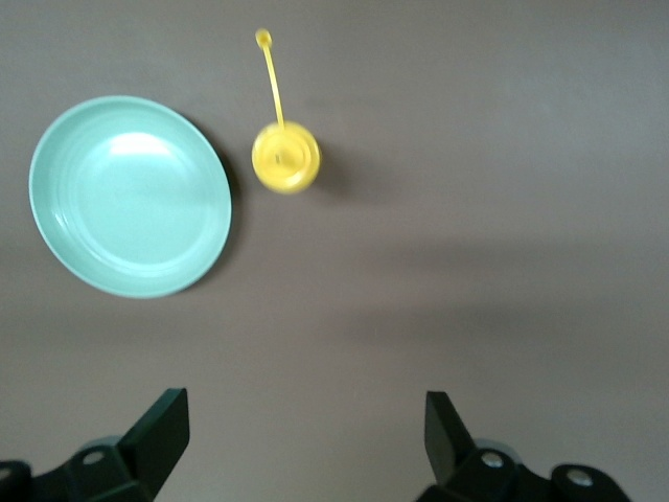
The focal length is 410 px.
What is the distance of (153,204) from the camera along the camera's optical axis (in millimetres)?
422

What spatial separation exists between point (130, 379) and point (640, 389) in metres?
0.618

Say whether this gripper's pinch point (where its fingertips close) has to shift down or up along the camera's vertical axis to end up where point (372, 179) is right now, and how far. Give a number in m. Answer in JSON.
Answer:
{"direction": "up", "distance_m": 0.137}

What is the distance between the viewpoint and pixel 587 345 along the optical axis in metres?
0.478

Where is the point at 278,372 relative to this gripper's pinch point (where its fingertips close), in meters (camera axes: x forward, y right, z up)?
(0.312, -0.058, -0.081)

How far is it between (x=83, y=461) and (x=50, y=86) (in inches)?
16.99

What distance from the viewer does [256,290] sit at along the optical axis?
452 mm

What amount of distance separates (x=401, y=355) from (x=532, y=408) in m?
0.182

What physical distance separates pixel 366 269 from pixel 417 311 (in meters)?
0.078

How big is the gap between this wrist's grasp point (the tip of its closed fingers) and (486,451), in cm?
7.6

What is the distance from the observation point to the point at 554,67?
407 millimetres

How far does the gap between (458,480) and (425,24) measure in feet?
1.358

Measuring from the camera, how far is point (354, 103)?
0.410 meters

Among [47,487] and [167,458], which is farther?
[167,458]

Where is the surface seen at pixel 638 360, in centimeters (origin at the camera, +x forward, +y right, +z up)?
(48.4, 36.4, -13.0)

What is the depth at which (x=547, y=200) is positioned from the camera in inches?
17.21

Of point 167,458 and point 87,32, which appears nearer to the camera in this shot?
point 167,458

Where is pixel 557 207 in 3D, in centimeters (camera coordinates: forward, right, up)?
(43.9, 24.1, 5.0)

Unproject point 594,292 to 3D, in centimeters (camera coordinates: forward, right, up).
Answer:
(46.3, 29.7, -4.5)

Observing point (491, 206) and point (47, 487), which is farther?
point (491, 206)

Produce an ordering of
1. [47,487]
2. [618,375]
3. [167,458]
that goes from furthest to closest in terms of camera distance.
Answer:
[618,375]
[167,458]
[47,487]

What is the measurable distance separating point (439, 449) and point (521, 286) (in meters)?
0.375

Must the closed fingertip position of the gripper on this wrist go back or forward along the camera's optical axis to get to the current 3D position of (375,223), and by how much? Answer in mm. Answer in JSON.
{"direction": "forward", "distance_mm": 273}

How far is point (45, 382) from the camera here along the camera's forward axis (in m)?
0.472

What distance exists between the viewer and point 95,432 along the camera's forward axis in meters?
0.489

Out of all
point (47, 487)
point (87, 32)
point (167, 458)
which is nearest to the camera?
point (47, 487)

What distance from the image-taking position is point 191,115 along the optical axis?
0.409 meters
